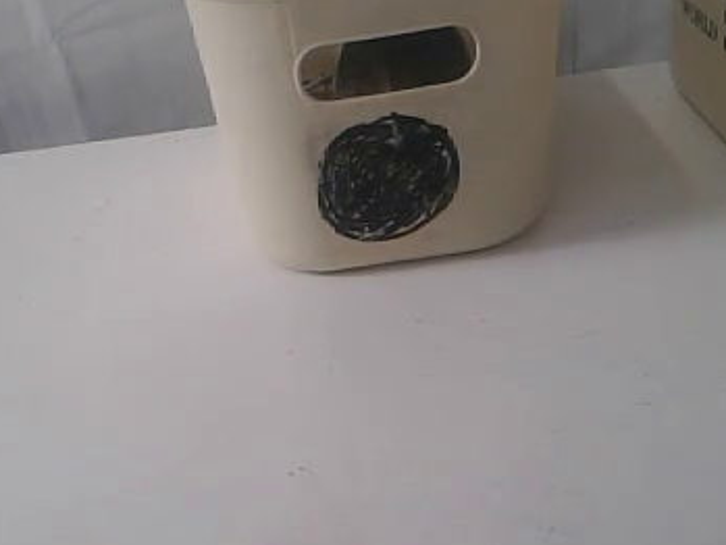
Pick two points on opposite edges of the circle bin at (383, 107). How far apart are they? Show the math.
Physical span ≈ 15.8 cm
Opposite edges: (211, 91), (554, 91)
Apparent span = 554 - 211 = 343 px
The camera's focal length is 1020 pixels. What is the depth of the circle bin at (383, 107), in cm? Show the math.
Depth = focal length × physical span / apparent span = 1020 × 15.8 / 343 = 47.0 cm
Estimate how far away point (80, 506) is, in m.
0.395
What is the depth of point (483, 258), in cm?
50.7
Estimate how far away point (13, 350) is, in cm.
50.1
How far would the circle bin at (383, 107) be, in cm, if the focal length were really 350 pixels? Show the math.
Depth = focal length × physical span / apparent span = 350 × 15.8 / 343 = 16.1 cm
